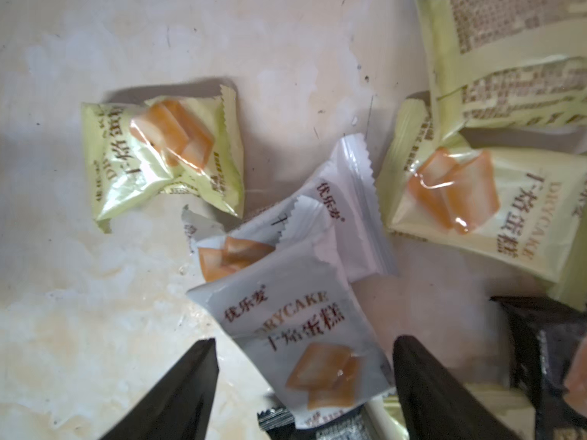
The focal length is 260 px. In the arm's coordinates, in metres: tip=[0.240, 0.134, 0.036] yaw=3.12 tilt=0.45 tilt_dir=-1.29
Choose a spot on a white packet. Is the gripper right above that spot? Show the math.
White packet: pixel (290, 316)
Going straight down, the gripper lands at: (303, 359)
Offset right in the picture ~ -0.003 m
Offset up in the picture ~ 0.016 m
Picture right, in the arm's axes = (cos(yaw), sin(yaw)) = (cos(3.12), sin(3.12)) = (-1.000, 0.022)
Picture up, in the arm's axes = (-sin(yaw), cos(yaw)) = (-0.022, -1.000)
Move = offset right * picture right + offset up * picture up = -0.003 * (-1.000, 0.022) + 0.016 * (-0.022, -1.000) = (0.003, -0.016) m
Target = tip + move = (0.240, 0.134) + (0.003, -0.016) = (0.243, 0.118) m
Distance to move = sqrt(0.003**2 + (-0.016)**2) = 0.016 m
Lined up (within 0.02 m)? 0.016 < 0.02, so yes
